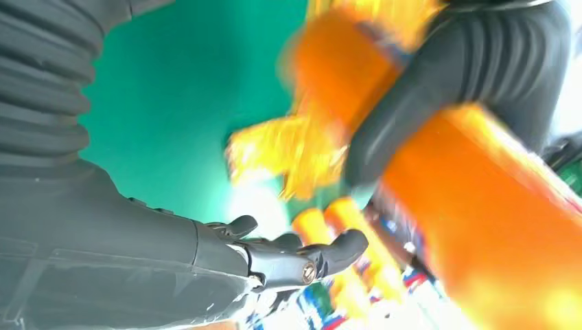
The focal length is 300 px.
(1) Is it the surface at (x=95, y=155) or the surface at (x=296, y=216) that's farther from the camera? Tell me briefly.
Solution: That would be the surface at (x=296, y=216).
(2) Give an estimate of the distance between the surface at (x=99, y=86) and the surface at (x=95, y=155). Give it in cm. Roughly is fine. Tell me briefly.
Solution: About 10 cm.
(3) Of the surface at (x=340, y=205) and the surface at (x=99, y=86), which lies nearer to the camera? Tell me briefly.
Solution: The surface at (x=99, y=86) is closer to the camera.
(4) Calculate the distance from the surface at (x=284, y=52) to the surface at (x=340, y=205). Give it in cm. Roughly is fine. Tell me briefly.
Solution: Around 46 cm.
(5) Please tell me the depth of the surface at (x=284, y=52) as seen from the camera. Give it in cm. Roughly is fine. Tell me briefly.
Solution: 38 cm.
